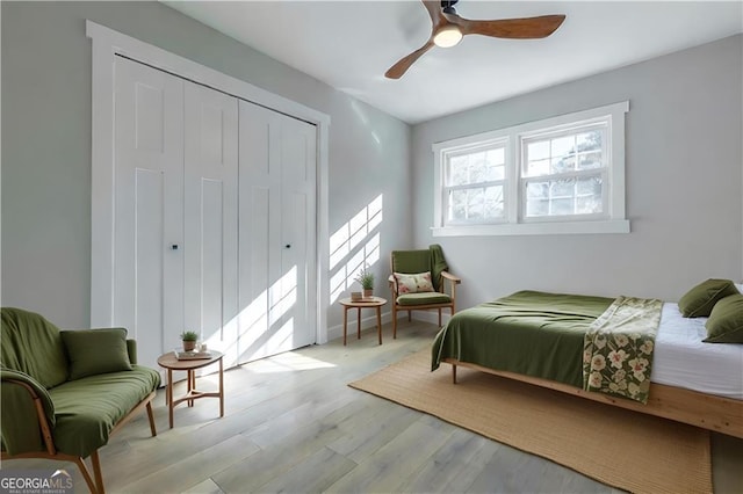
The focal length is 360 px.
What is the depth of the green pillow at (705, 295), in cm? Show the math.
Opposite edges: (683, 317), (731, 280)
True size ≈ 39.8 cm
Size in pixels = √((731 − 683)² + (317 − 280)²) = 61 px
Depth = focal length × true size / size in pixels = 360 × 39.8 / 61 = 234.9 cm
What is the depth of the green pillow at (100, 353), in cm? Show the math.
Opposite edges: (66, 356), (127, 345)
True size ≈ 31.2 cm
Size in pixels = √((127 − 66)² + (356 − 345)²) = 62 px
Depth = focal length × true size / size in pixels = 360 × 31.2 / 62 = 181.2 cm
